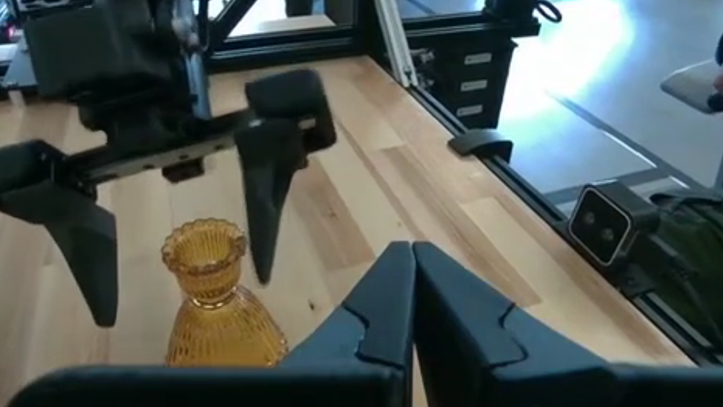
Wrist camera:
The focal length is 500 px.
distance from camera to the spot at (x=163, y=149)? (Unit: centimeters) 27.2 cm
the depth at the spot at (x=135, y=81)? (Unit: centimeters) 24.0 cm
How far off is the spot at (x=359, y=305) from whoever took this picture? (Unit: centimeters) 7.6 cm
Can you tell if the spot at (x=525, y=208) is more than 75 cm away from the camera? no
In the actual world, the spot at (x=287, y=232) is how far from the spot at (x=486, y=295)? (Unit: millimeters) 325 mm
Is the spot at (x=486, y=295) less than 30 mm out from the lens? no
